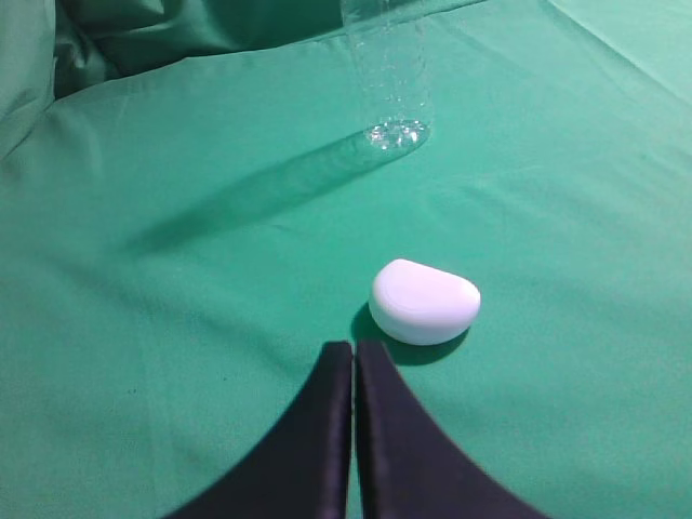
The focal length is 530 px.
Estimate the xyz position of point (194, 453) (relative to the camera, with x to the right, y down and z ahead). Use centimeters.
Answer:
(-7.7, 10.8, 27.3)

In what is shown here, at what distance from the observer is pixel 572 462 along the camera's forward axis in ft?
0.76

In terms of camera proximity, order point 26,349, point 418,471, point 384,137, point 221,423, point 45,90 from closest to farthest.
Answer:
point 418,471 → point 221,423 → point 26,349 → point 384,137 → point 45,90

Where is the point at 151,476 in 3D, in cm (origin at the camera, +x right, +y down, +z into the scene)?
(-9.7, 11.8, 26.9)

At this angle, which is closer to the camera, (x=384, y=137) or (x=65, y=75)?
(x=384, y=137)

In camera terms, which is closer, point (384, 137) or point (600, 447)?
point (600, 447)

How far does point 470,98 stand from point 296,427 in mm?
416

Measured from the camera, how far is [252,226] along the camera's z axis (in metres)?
0.39

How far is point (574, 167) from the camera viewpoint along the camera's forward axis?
0.36 meters

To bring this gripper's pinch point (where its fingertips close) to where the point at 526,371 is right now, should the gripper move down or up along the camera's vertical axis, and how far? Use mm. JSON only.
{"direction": "down", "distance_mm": 33}

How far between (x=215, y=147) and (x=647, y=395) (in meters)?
0.38

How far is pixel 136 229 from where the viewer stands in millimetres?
412

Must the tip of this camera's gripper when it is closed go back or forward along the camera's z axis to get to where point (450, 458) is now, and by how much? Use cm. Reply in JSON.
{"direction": "back", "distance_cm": 4.7}

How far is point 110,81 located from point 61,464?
465mm

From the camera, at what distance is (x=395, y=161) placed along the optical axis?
408 millimetres

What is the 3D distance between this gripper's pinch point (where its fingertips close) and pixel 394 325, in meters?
0.16

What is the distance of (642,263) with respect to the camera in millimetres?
296

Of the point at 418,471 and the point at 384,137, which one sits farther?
the point at 384,137

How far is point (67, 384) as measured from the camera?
32.1 centimetres

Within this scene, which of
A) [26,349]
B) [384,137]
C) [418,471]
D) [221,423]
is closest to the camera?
[418,471]

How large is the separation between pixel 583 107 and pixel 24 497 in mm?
441

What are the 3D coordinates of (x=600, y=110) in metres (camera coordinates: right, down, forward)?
(0.192, -0.099, 0.405)

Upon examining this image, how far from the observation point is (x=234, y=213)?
404 mm

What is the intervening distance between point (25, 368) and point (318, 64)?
383 mm

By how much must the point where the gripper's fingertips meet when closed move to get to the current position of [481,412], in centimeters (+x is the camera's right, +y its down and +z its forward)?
(6.3, 5.0, 13.5)

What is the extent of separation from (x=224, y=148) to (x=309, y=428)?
42.1 cm

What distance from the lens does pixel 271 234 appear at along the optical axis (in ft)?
1.24
